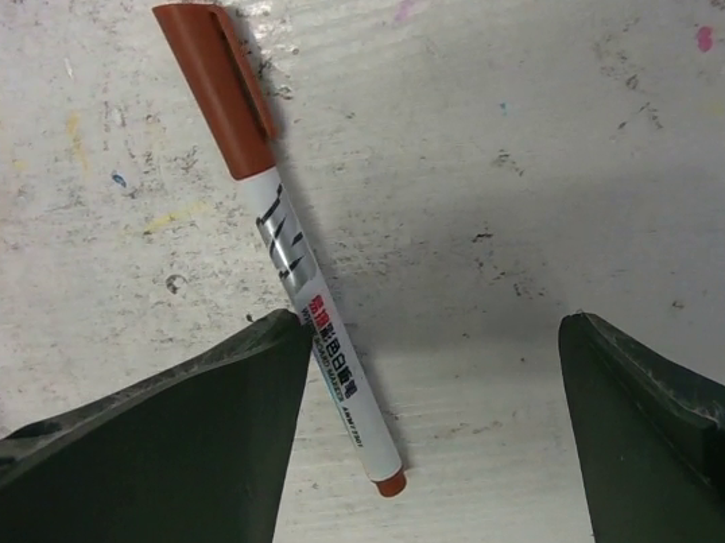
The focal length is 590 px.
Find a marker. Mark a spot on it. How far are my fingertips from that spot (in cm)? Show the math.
Where the fingertips would meet: at (432, 318), depth ≈ 14.9 cm
Marker: at (197, 26), depth ≈ 13.1 cm
Forward = object depth − fingertip depth = 13.1 − 14.9 = -1.8 cm
Right of the fingertips ≈ -5.3 cm
Down from the fingertips ≈ -6.8 cm
Total distance = √(forward² + right² + down²) = √((-1.8)² + (-5.3)² + (-6.8)²) = 8.8 cm
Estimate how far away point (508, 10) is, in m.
0.132
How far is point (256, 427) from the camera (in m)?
0.107
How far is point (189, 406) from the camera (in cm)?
8.2
